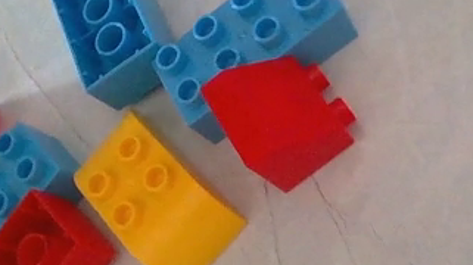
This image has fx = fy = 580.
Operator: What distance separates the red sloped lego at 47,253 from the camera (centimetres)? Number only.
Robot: 19.2
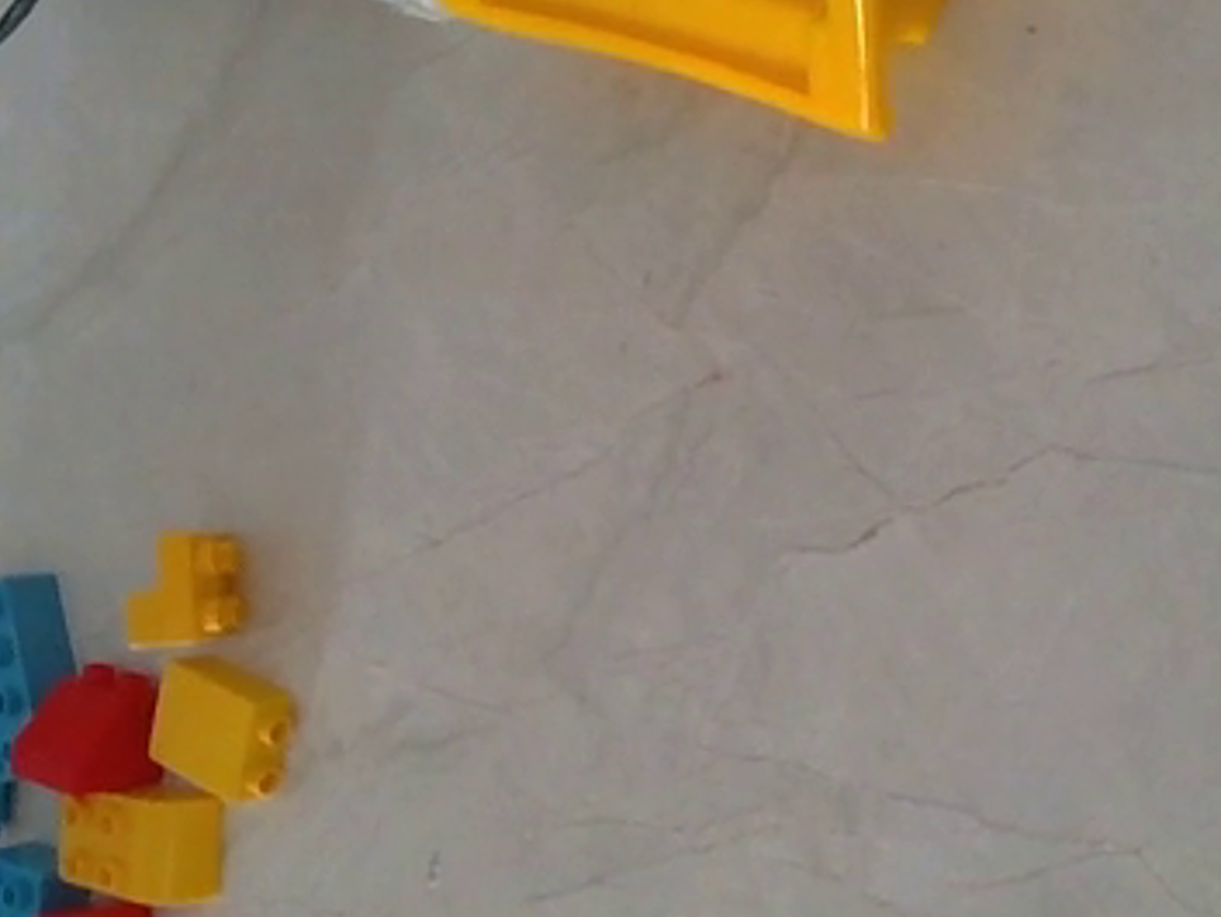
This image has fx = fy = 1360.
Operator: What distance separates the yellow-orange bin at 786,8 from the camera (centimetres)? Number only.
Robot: 26.4
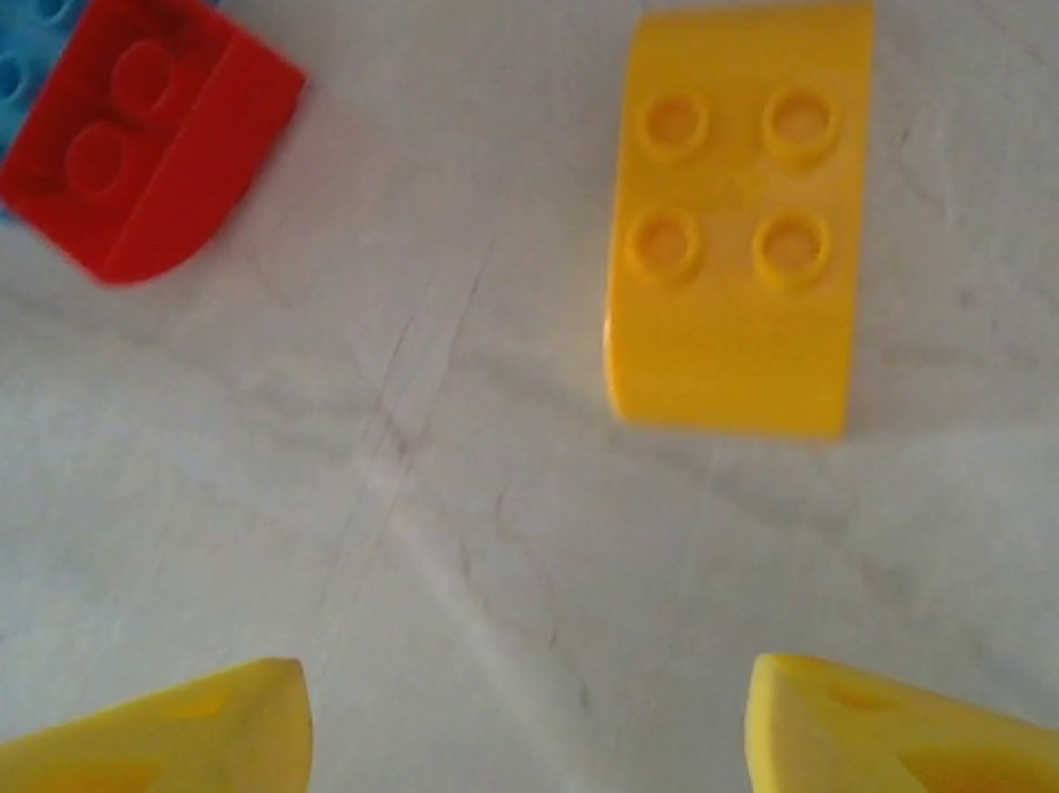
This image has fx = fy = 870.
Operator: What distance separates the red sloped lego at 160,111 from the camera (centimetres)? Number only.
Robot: 14.1
